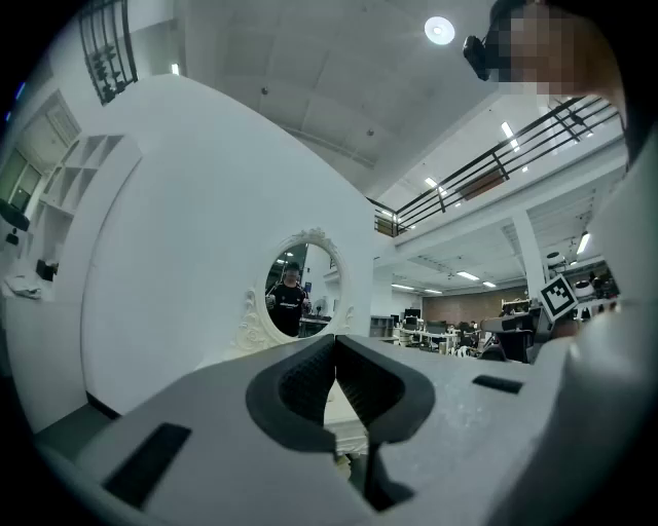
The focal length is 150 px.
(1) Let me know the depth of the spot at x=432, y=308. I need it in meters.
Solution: 5.584 m.
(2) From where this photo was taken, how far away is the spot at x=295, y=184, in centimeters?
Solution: 101.0 cm.
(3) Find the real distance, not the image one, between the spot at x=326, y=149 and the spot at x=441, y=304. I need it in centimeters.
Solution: They're about 723.9 cm apart.
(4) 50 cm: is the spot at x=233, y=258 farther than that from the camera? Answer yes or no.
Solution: yes
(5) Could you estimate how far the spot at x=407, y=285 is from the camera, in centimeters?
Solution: I'd say 497.1 cm.
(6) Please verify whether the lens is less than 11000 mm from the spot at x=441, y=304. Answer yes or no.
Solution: yes
